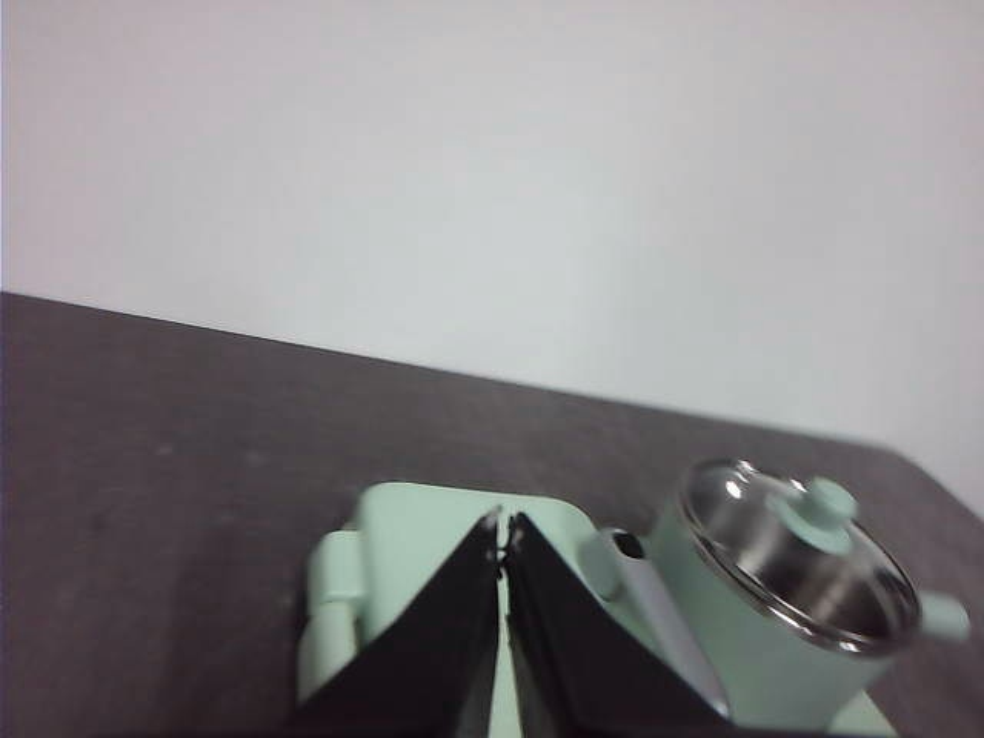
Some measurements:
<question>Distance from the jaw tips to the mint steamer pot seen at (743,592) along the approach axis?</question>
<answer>~214 mm</answer>
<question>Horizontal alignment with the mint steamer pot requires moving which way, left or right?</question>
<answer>Right</answer>
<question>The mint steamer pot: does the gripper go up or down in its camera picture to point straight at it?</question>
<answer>Down</answer>
